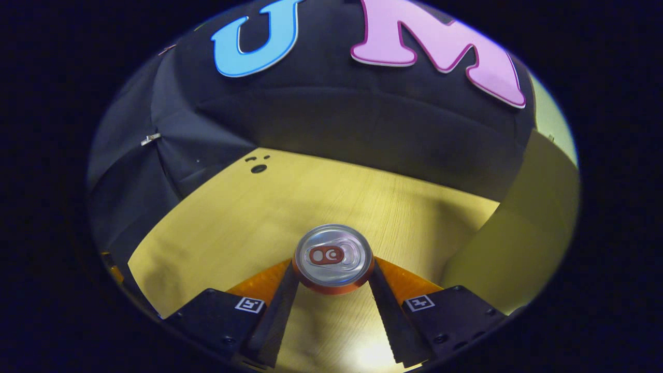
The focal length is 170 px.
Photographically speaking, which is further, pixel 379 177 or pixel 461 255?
pixel 379 177

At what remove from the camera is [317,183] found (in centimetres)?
42.9

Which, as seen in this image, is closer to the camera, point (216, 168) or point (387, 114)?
point (387, 114)

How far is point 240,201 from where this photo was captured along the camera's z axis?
1.254ft

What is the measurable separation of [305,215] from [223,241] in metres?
0.196

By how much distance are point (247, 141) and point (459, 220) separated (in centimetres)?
75.5

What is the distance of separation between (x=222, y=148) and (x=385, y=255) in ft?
2.270

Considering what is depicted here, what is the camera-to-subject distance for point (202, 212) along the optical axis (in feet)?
1.151

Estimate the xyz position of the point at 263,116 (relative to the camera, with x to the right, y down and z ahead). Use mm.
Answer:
(-203, -250, 416)

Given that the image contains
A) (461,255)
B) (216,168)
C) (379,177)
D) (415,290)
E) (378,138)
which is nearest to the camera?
(415,290)

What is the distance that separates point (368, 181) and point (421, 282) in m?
0.358

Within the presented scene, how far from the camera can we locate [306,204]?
1.213 ft

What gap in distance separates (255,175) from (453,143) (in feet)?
1.797

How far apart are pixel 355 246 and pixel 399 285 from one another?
4.5 centimetres

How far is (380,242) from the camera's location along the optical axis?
0.282m

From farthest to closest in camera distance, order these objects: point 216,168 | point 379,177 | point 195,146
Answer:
point 216,168 → point 195,146 → point 379,177

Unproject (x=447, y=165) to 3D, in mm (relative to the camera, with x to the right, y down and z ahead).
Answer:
(293, -74, 345)

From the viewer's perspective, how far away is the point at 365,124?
0.348 m

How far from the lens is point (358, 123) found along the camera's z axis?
1.155ft

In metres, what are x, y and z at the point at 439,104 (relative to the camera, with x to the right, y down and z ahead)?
(0.207, -0.189, 0.230)

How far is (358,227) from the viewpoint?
31.2 centimetres

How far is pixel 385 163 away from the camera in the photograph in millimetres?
434

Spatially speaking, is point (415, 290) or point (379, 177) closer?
point (415, 290)
